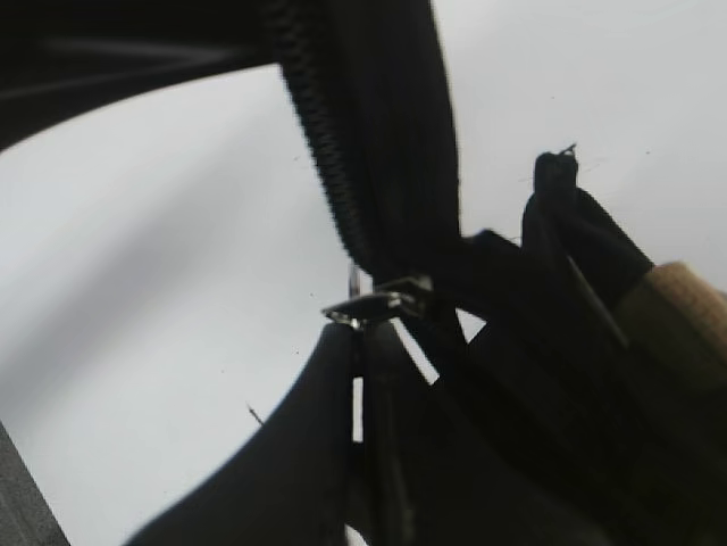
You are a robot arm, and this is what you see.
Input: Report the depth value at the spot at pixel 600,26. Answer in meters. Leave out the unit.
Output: 0.330
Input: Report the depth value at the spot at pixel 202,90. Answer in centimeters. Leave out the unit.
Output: 40.3
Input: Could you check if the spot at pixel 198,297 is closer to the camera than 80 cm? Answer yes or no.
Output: yes
